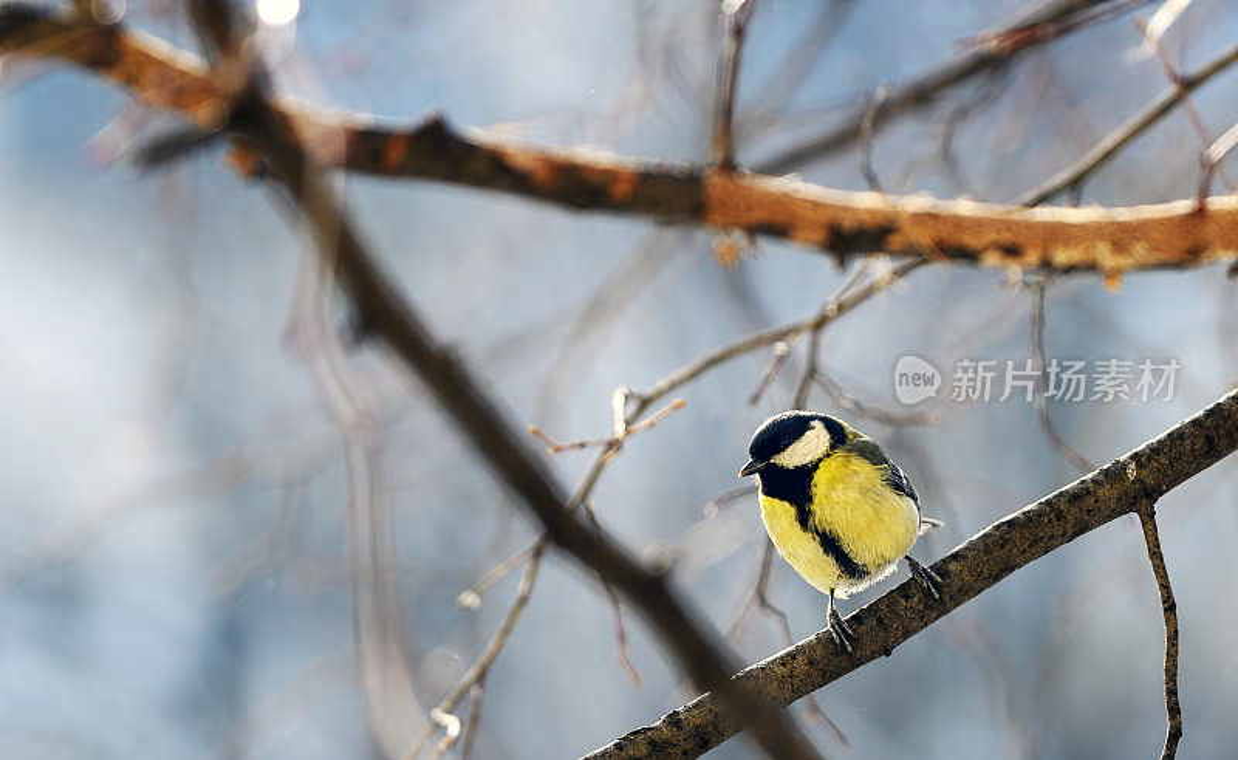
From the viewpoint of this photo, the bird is twenty-one inches away.
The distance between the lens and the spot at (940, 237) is twenty-three inches.
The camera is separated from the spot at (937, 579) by eighteen inches.
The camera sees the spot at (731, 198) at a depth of twenty-three inches.
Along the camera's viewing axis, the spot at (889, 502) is twenty-one inches out.
